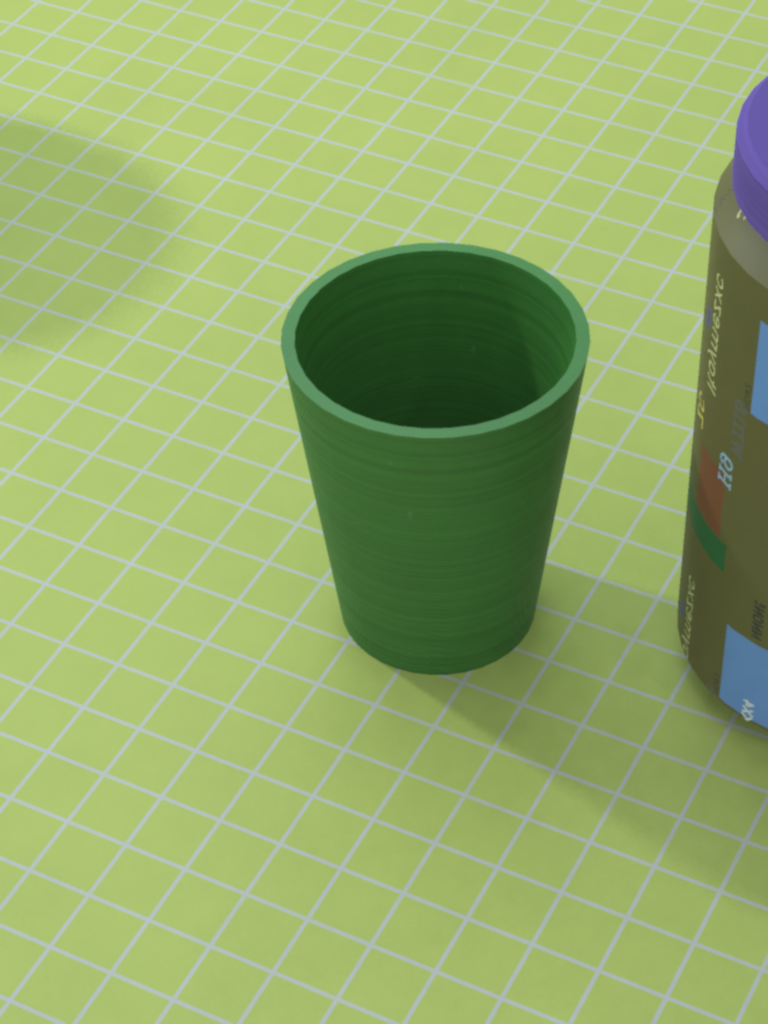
Operator: How much distance separates the camera from the spot at (x=367, y=762)? Report lengths in cm.
Robot: 53.1 centimeters.
Operator: How far back from the lens is the cup at (x=436, y=495)? Report lengths in cm.
Robot: The depth is 50.0 centimeters.
Operator: Does the spot at (x=351, y=523) lie farther from the camera than the spot at (x=129, y=66)?
Robot: no
Operator: How much distance lies between the cup at (x=436, y=495) and the spot at (x=644, y=939), point to point? Report lengths in cm.
Robot: Somewhere around 10.3 centimeters.
Operator: Compare the spot at (x=41, y=921) with the spot at (x=678, y=510): which one is closer to the camera?
Robot: The spot at (x=41, y=921), by the look of it.
Operator: Please tell me the depth of the spot at (x=422, y=562) as seen from the camera. Report lengths in cm.
Robot: The depth is 51.8 centimeters.
Operator: How far does the camera sit from the spot at (x=644, y=939)? Report lengths in cm.
Robot: Somewhere near 49.4 centimeters.
